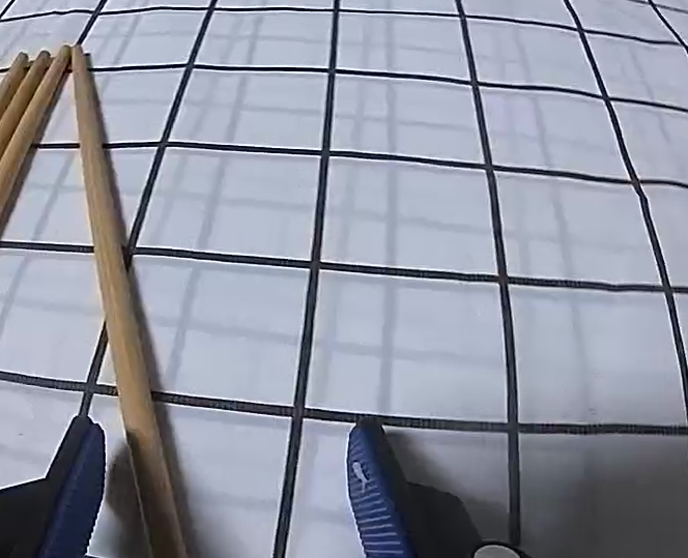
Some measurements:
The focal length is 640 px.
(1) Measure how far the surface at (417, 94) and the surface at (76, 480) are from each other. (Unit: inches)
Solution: 6.0
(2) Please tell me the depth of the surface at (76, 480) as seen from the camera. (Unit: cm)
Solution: 9.2
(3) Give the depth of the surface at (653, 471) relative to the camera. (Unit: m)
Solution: 0.127
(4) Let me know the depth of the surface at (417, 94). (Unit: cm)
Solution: 19.5
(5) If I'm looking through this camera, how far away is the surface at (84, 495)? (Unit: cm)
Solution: 9.6
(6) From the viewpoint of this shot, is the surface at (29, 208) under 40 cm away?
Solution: yes
